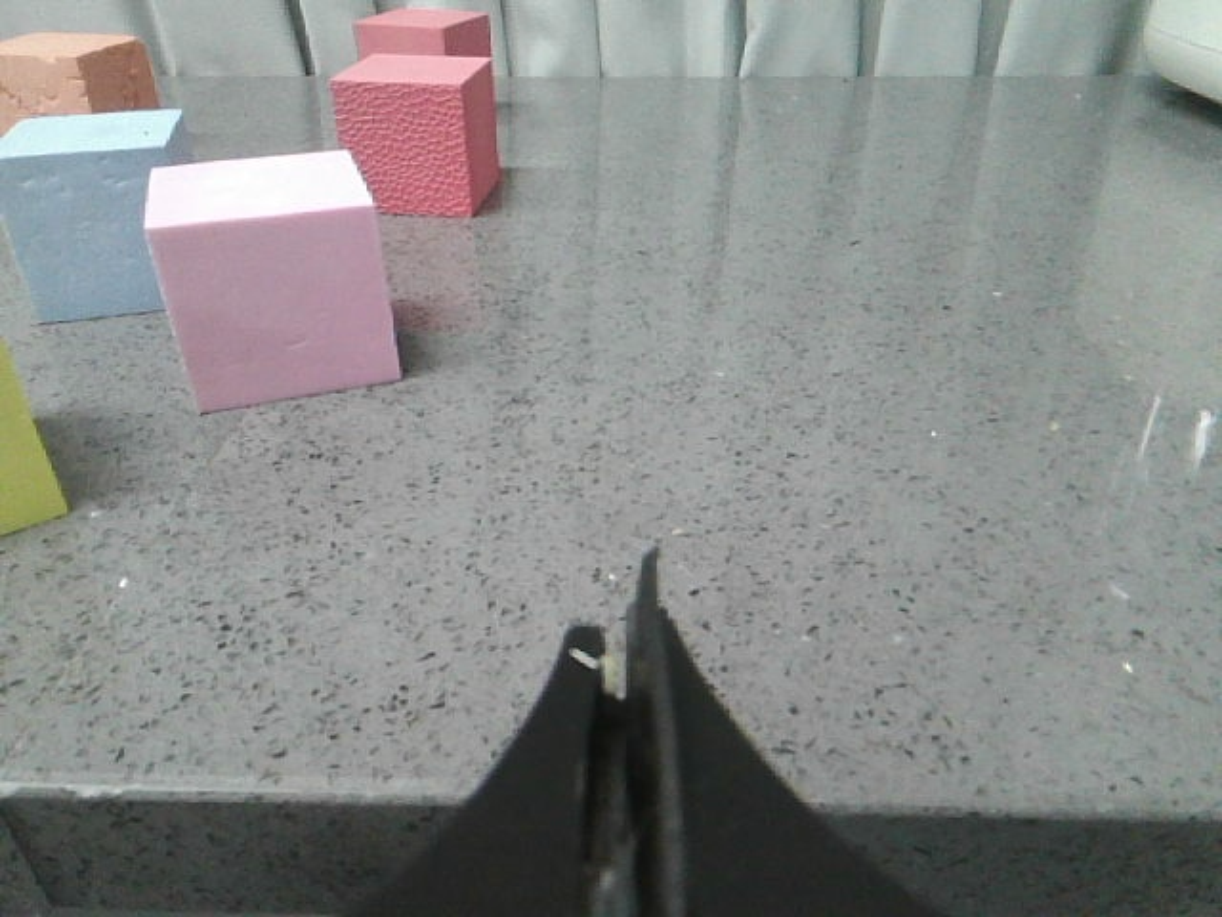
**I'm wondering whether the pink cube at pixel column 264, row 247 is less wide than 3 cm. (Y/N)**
N

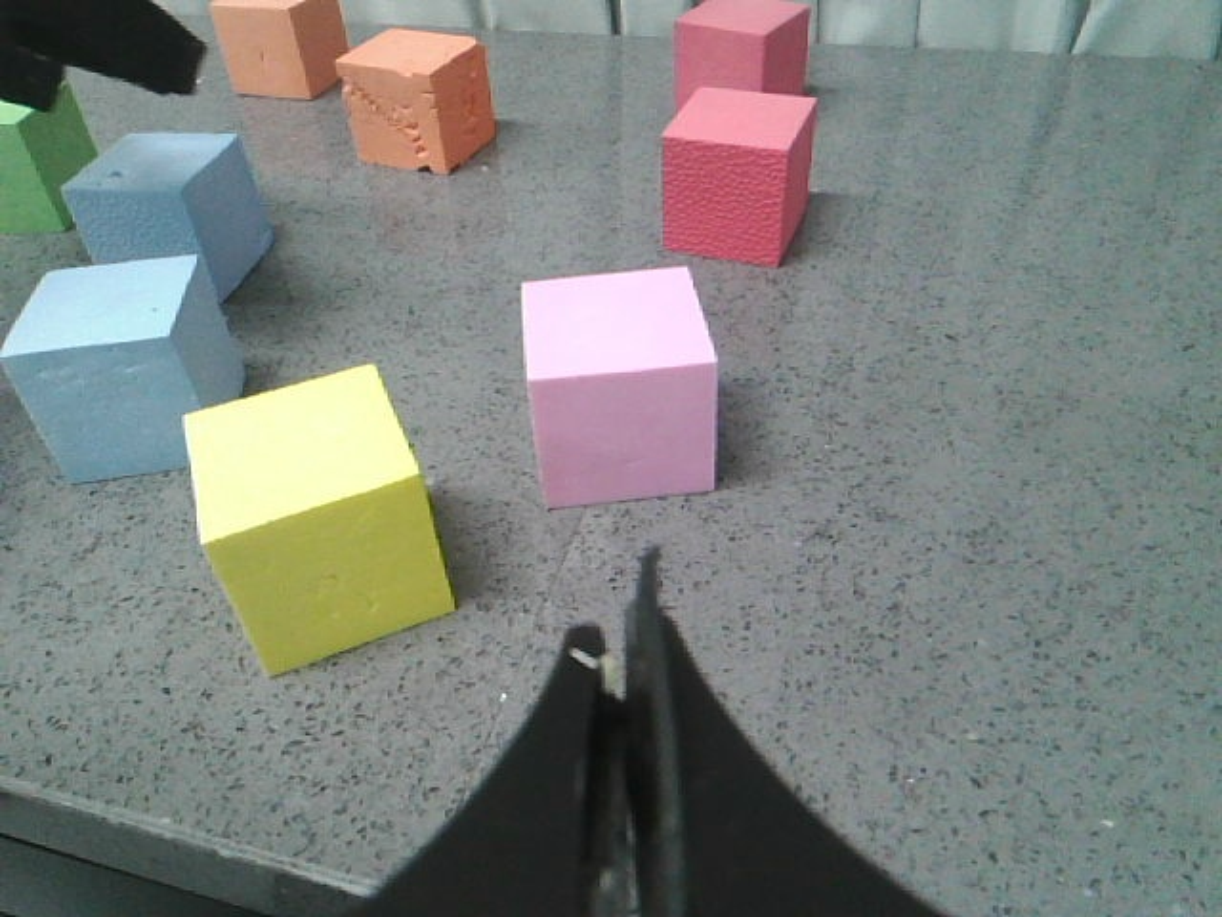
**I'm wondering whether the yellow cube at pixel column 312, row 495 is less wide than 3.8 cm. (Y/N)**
N

